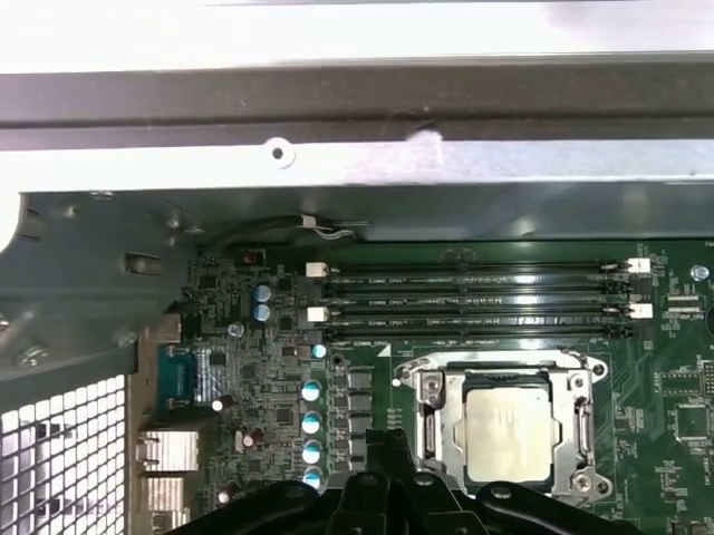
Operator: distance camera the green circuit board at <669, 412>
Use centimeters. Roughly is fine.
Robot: 21 cm, roughly.
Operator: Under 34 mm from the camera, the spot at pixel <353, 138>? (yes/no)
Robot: No
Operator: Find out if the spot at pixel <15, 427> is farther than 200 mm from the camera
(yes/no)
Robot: No
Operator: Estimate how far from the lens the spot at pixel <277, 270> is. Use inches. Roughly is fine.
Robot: The spot at pixel <277, 270> sits about 9 in away.
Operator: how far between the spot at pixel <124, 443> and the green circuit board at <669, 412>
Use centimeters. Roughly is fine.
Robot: The distance is about 25 cm.
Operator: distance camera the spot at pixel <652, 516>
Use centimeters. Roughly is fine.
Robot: Close to 21 cm.
